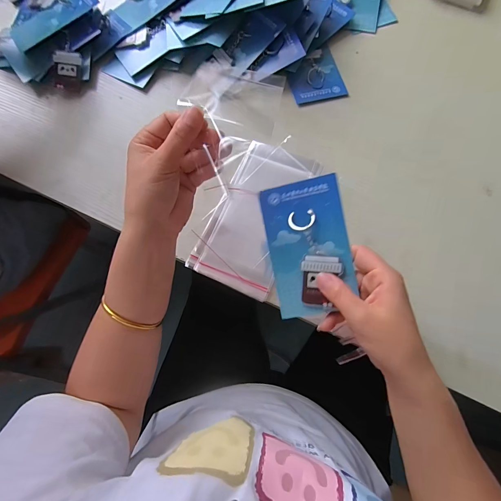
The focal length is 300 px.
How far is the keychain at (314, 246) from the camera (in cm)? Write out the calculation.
Edge pixels: (296, 182), (322, 315)
True size ≈ 13.5 cm
Apparent size = √((322 - 296)² + (315 - 182)²) = 136 px
Depth = focal length · true size / apparent size = 300 · 13.5 / 136 = 29.8 cm
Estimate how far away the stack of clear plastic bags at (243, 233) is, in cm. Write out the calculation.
Edge pixels: (281, 146), (224, 285)
True size ≈ 19.3 cm
Apparent size = √((281 - 224)² + (285 - 146)²) = 150 px
Depth = focal length · true size / apparent size = 300 · 19.3 / 150 = 38.6 cm
